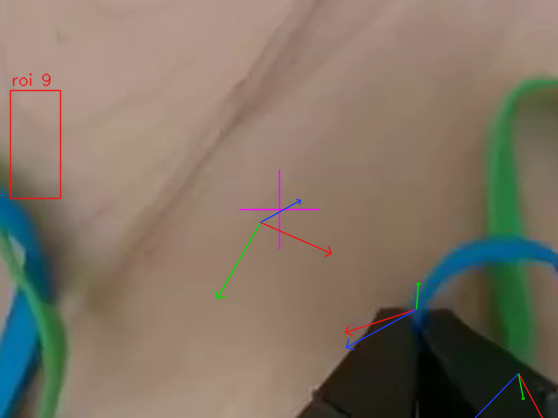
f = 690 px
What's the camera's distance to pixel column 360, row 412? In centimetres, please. The camera is 6.9 cm from pixel column 360, row 412.
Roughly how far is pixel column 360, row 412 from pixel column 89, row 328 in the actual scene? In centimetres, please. roughly 5.2 cm
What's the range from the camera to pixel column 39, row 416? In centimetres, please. Maybe 10.7 cm.
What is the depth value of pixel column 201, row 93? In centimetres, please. 9.7 cm, roughly.
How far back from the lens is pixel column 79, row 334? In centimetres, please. Estimated at 10.7 cm.
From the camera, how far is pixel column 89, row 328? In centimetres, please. That's 10.6 cm.
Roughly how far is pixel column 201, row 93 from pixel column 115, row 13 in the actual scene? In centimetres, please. Just about 1.6 cm.
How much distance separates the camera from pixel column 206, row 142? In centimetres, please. Estimated at 9.8 cm.
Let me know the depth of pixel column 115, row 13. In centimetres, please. Approximately 9.8 cm.
